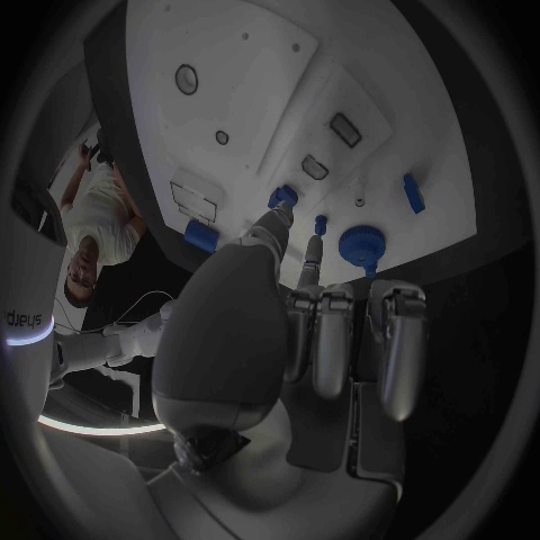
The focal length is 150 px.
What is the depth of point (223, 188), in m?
0.17
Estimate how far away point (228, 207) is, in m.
0.20
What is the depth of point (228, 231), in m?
0.25
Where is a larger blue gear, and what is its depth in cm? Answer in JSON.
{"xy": [362, 246], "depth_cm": 16.0}
